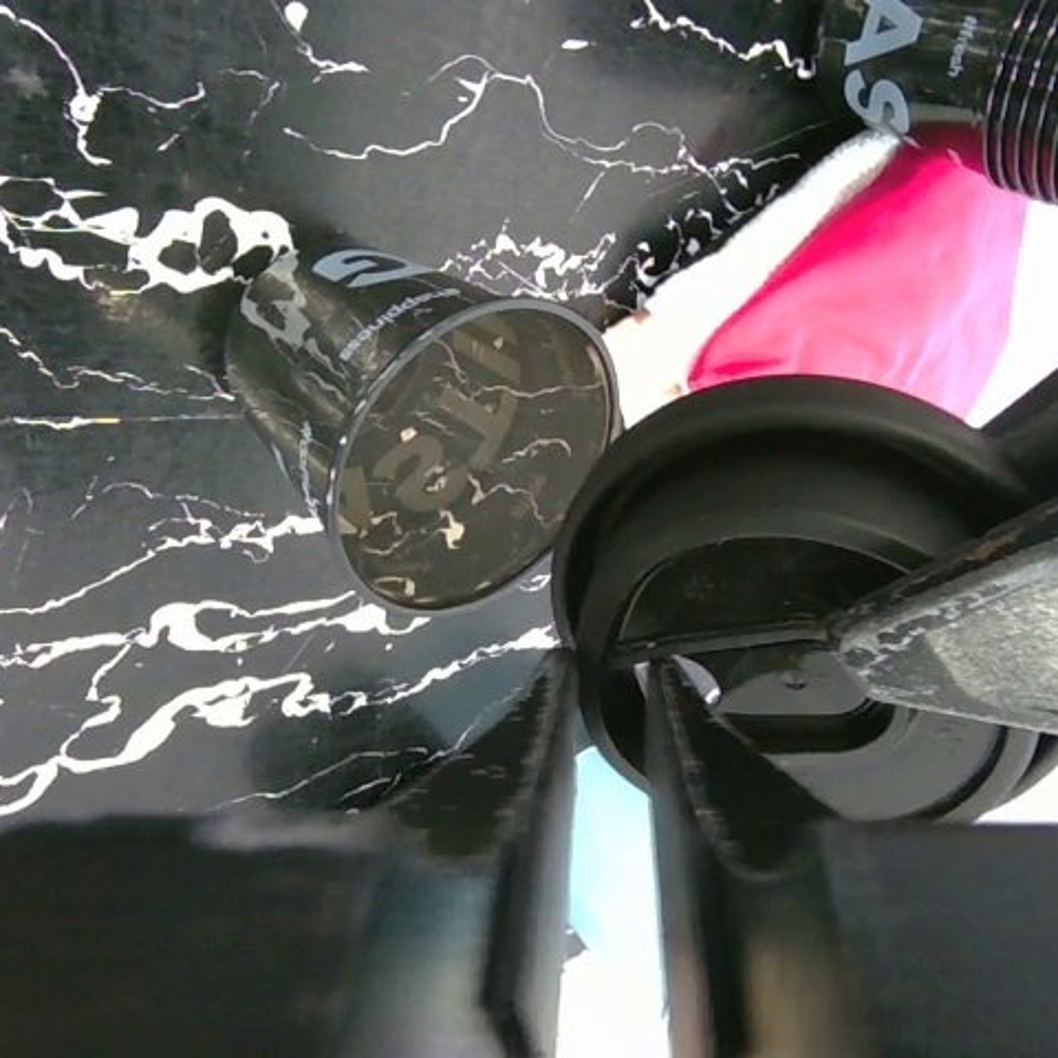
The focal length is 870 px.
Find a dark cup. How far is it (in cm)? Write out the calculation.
Location: (351, 364)
Edge pixels: (361, 583), (452, 279)
Span in pixels = sqrt((452 - 361)**2 + (583 - 279)**2) = 317 px
Real span ~ 7.6 cm
Depth = focal length * real span / span in pixels = 870 * 7.6 / 317 = 20.9 cm
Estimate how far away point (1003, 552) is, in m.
0.106
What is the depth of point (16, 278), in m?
0.208
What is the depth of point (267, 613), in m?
0.314
